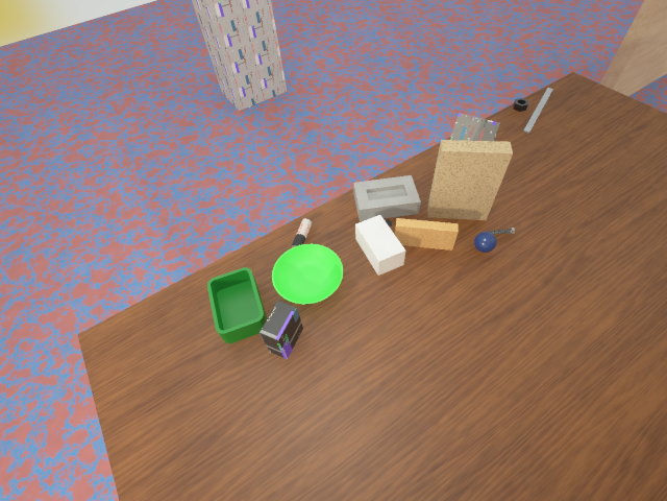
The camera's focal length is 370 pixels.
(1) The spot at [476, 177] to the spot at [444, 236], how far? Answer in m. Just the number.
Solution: 0.119
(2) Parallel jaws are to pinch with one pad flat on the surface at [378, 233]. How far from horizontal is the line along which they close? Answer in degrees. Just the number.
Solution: 90
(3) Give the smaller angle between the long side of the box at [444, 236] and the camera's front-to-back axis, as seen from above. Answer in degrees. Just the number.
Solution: 75
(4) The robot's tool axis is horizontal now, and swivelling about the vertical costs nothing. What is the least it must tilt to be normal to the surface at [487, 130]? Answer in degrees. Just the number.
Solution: 35
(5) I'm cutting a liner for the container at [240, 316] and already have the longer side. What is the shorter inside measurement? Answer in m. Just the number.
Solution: 0.070
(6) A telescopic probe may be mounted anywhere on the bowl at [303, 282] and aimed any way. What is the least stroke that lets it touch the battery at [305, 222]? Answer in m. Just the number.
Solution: 0.012
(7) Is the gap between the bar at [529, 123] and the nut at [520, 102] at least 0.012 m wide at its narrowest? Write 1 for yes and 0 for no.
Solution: 1
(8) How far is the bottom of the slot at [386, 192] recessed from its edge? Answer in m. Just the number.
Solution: 0.011
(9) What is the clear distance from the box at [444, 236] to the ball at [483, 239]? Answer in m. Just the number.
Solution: 0.037
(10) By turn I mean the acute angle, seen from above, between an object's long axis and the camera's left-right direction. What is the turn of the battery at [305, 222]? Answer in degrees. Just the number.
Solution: 74
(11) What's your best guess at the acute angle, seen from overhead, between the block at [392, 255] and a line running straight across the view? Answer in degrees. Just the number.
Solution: 66
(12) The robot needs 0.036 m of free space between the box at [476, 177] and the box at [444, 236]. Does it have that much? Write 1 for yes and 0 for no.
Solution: 1
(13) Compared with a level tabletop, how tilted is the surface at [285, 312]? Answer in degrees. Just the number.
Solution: 0
